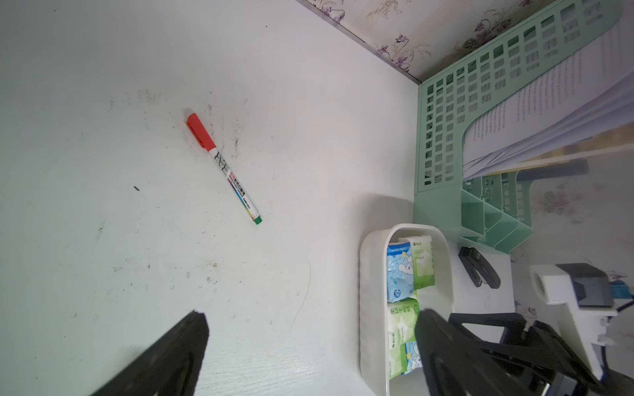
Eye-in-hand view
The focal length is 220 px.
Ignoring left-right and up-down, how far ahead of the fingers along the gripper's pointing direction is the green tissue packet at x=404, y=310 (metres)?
0.151 metres
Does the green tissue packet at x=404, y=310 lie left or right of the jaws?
right
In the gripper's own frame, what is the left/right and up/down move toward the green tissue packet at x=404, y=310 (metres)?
0.130 metres right, 0.192 metres down
